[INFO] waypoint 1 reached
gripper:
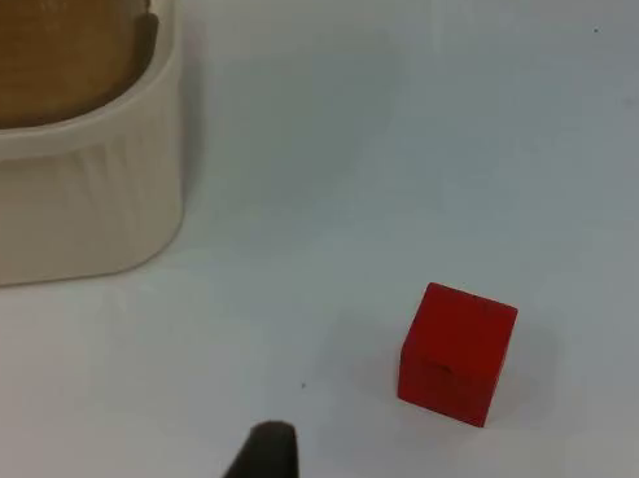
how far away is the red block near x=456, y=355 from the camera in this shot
39.2 centimetres
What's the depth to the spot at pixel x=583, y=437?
41.2 centimetres
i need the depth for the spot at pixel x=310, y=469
40.3 centimetres
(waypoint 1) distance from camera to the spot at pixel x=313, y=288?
48.3 centimetres
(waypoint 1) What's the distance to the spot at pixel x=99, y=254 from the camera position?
47.5 centimetres
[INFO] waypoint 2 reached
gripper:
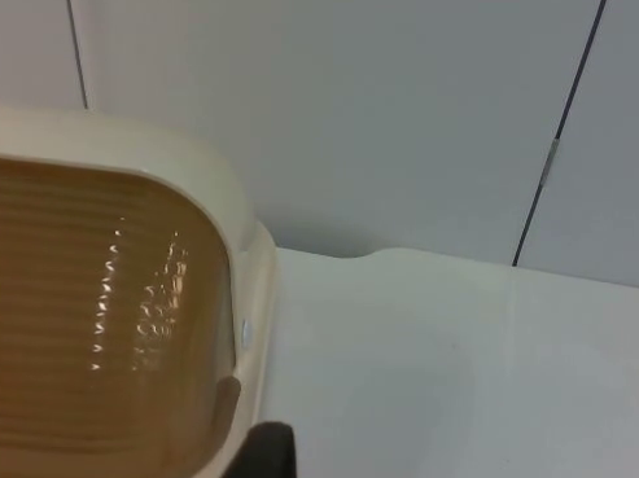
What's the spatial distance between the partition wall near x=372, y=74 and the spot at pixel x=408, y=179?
10.6 centimetres
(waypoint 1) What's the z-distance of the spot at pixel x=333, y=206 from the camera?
53.1 centimetres
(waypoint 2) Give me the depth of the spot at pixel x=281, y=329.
65.0 centimetres
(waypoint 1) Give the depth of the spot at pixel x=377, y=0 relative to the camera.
70.1 centimetres
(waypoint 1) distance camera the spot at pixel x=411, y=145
57.0 centimetres
